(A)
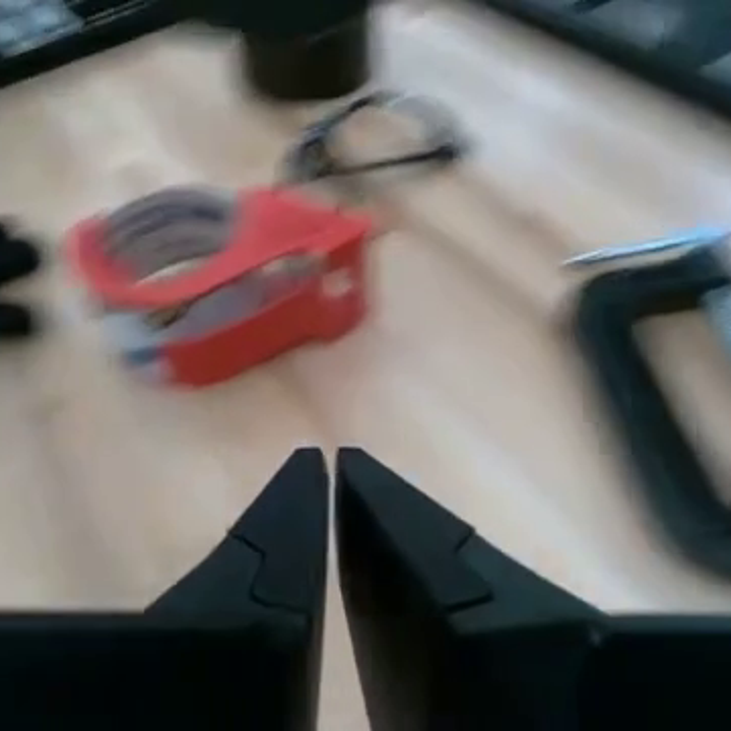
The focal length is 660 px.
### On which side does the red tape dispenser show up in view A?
left

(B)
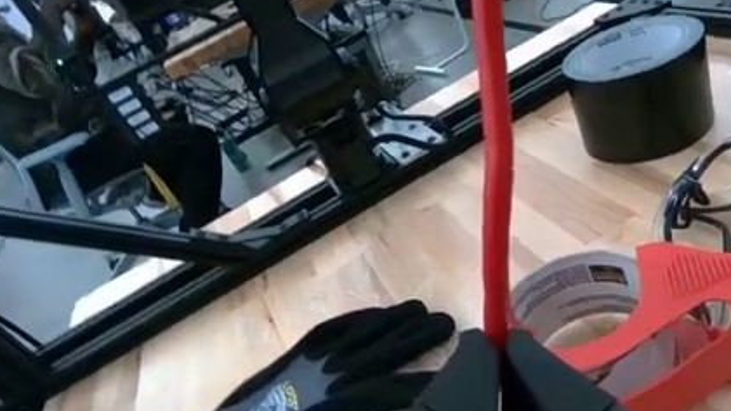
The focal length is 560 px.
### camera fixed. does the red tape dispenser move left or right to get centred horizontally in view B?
left

